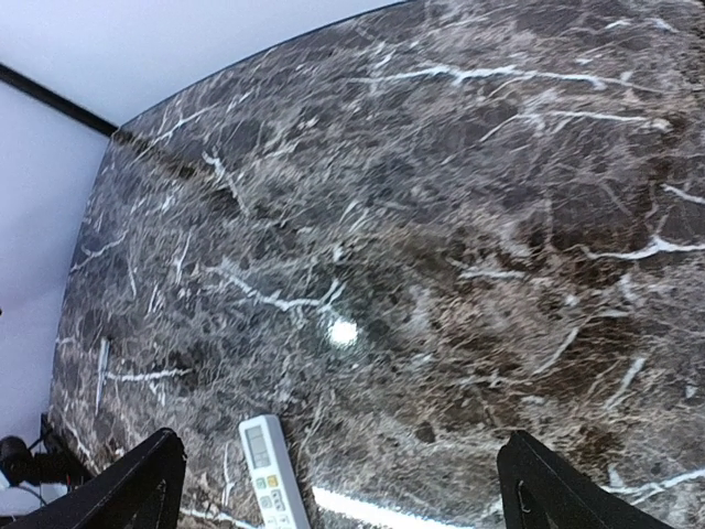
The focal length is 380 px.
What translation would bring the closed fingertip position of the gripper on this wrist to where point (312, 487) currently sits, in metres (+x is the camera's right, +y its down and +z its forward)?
(-0.026, 0.138, 0.191)

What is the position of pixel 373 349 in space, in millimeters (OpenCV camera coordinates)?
(25, 67, 293)

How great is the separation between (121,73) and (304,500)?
2.571 feet

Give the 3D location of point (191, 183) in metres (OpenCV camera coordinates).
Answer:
(-0.212, -0.115, 0.495)

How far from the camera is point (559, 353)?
22.2 centimetres

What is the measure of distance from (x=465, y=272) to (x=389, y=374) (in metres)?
0.096

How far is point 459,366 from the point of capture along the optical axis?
0.839 ft

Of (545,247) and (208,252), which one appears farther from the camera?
(208,252)

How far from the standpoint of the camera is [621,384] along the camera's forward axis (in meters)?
0.193

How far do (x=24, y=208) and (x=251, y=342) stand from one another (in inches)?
27.87

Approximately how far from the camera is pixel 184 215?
1.580ft

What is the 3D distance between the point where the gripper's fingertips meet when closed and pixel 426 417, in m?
0.185

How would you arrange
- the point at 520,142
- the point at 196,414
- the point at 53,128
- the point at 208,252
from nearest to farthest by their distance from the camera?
the point at 520,142
the point at 196,414
the point at 208,252
the point at 53,128

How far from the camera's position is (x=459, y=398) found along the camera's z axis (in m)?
0.249

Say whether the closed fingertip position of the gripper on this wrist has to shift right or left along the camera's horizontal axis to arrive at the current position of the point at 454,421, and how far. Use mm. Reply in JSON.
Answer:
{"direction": "right", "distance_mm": 80}

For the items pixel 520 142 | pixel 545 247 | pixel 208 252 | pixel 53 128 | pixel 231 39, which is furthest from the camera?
pixel 53 128

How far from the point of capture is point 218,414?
35.9 cm

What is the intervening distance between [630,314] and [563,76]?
0.209 m

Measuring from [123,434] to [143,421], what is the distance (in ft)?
0.211

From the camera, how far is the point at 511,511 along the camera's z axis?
0.267 feet

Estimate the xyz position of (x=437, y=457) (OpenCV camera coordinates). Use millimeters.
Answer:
(69, 139, 244)

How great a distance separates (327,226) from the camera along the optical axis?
34.9 centimetres

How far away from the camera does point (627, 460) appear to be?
6.92 inches

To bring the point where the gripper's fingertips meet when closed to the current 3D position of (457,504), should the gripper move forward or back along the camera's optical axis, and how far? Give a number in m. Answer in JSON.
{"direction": "forward", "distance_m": 0.132}

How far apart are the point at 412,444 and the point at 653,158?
0.287 m

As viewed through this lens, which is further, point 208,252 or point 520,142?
point 208,252

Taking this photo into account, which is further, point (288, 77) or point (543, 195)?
point (288, 77)
